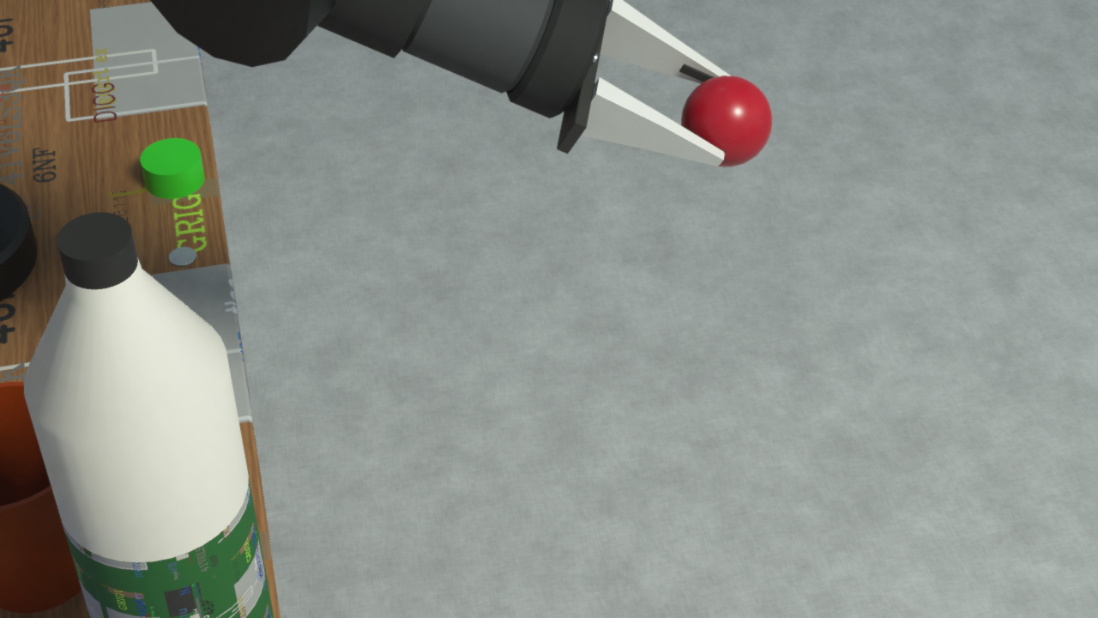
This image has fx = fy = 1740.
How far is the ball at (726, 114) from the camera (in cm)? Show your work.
Actual size ≈ 4.1 cm
Edge pixels: (700, 85), (759, 151)
Size in pixels = sqrt((759 - 700)^2 + (151 - 85)^2) = 89 px
Depth = focal length * actual size / size in pixels = 1740 * 4.1 / 89 = 80.2 cm
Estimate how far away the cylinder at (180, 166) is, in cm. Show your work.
Actual size ≈ 4.0 cm
Edge pixels: (143, 174), (202, 162)
Size in pixels = sqrt((202 - 143)^2 + (174 - 162)^2) = 60 px
Depth = focal length * actual size / size in pixels = 1740 * 4.0 / 60 = 116.0 cm
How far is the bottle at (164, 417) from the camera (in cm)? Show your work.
Actual size ≈ 8.5 cm
Edge pixels: (37, 441), (235, 405)
Size in pixels = sqrt((235 - 37)^2 + (441 - 405)^2) = 201 px
Depth = focal length * actual size / size in pixels = 1740 * 8.5 / 201 = 73.6 cm
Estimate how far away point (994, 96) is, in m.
2.490
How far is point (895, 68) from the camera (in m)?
2.540
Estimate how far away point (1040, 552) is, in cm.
188.7
